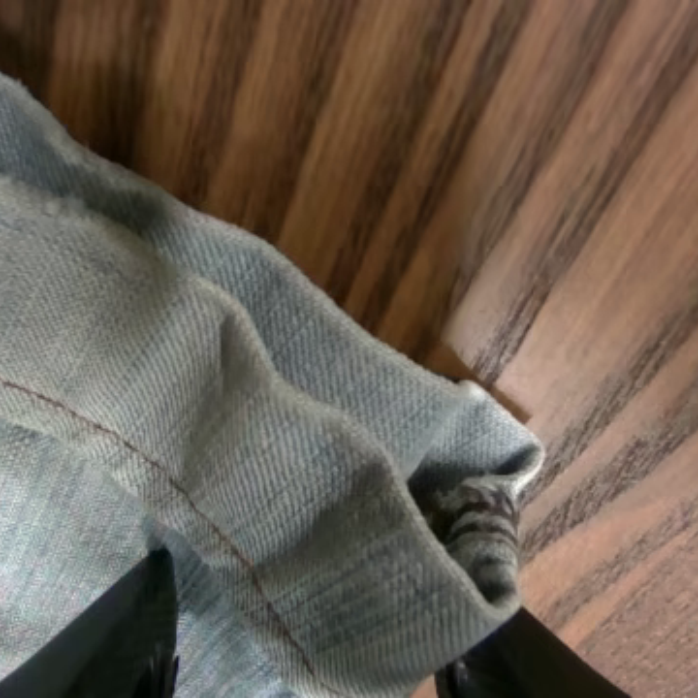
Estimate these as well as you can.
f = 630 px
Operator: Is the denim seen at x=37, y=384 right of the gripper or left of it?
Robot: left
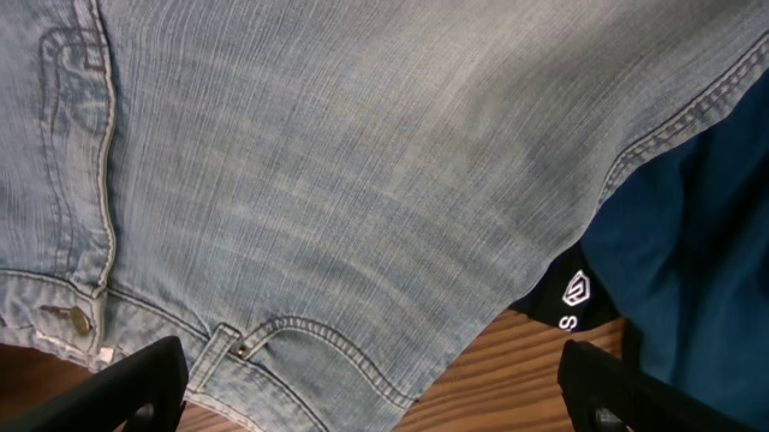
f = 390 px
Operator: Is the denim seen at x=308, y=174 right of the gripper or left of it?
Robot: left
